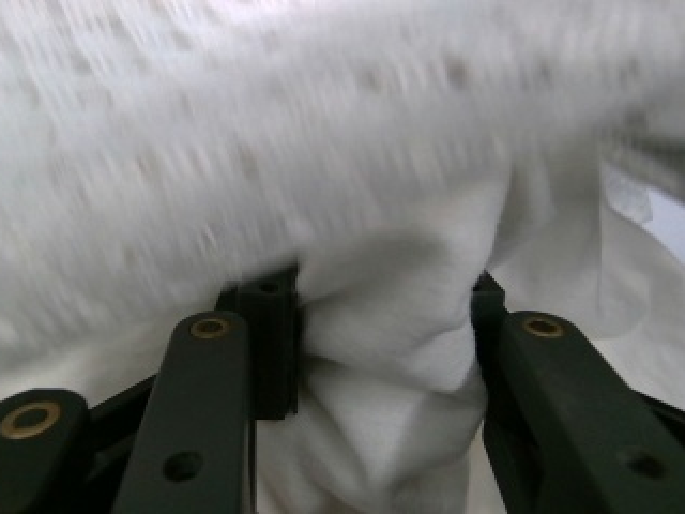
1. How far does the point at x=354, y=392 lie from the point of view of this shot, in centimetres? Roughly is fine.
Approximately 8 cm.
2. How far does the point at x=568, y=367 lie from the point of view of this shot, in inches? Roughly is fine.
Around 3 in.
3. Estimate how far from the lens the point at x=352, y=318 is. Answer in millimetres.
79 mm, roughly.
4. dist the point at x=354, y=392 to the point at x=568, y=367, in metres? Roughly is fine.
Roughly 0.03 m in a straight line.
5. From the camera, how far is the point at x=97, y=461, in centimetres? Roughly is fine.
The depth is 6 cm.
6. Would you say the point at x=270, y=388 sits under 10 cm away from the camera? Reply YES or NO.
YES
